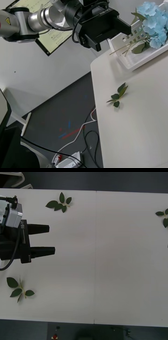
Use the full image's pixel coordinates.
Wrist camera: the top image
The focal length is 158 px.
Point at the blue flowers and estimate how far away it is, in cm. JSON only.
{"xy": [157, 22], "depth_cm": 72.3}
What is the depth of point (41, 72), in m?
2.825
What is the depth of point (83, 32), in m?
0.380
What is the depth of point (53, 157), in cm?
194.1
